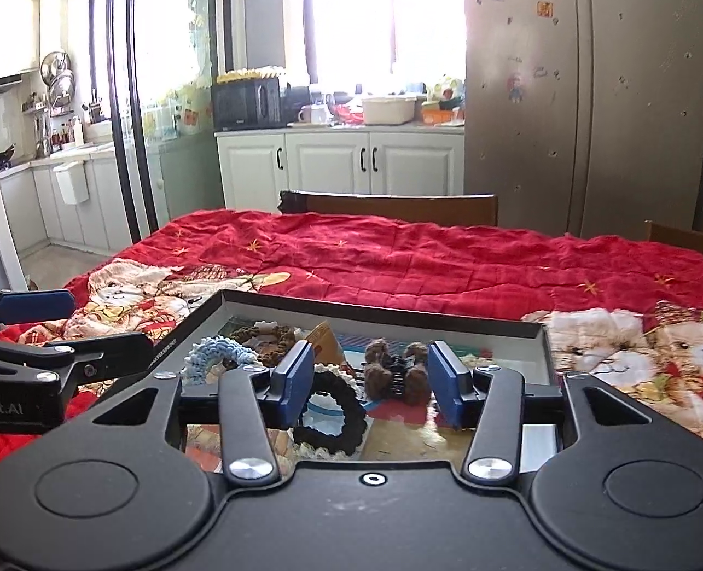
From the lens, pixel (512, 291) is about 1.5 feet away.
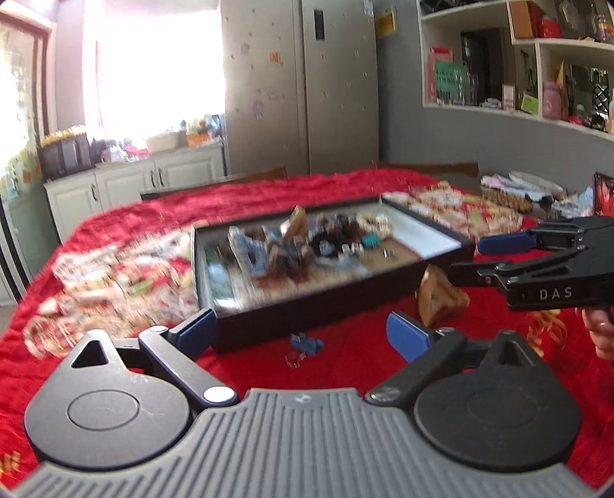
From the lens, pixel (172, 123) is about 6.4 feet away.
